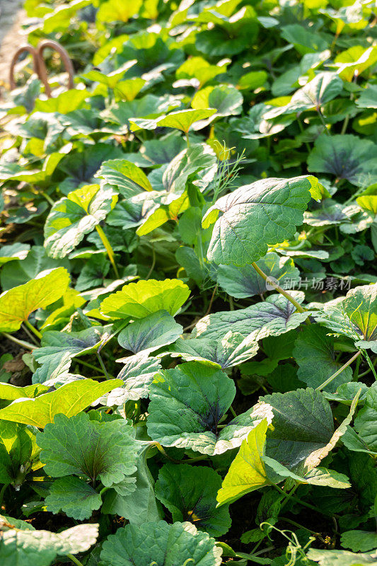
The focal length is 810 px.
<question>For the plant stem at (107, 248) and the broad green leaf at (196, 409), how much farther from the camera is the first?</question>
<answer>7.9 in.</answer>
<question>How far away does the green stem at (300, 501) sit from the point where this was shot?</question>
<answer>29.8 in.</answer>
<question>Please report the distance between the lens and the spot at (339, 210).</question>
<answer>38.9 in.</answer>
